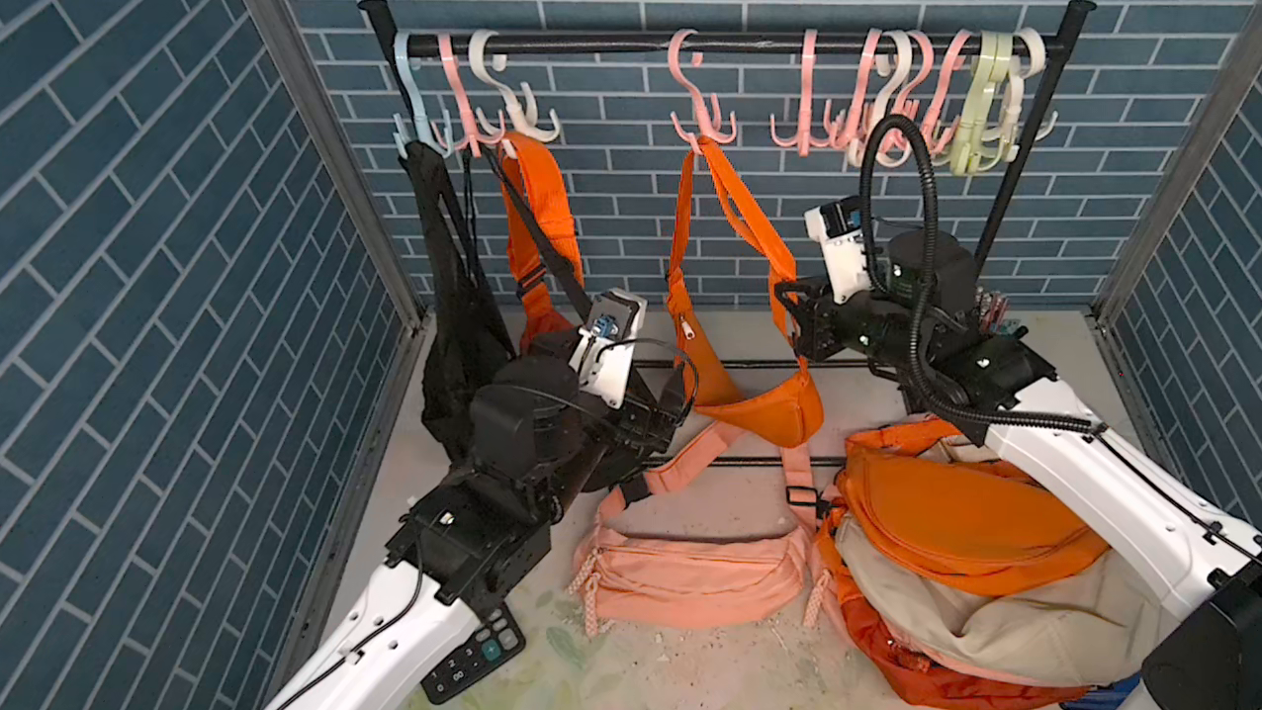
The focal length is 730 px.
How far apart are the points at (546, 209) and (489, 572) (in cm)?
41.3
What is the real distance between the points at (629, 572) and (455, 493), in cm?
38.7
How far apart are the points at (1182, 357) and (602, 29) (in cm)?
93.6
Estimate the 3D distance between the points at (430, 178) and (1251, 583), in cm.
75.9
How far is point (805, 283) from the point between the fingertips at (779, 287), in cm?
5.9
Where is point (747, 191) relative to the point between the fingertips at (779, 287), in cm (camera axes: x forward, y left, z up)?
-3.5, 3.5, 9.2
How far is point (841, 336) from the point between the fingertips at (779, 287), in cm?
11.2
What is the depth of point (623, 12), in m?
0.886
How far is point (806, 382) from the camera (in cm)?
82.0
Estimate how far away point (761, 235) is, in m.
0.732
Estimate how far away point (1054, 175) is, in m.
1.079
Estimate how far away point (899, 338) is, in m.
0.633
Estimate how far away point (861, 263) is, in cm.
66.3
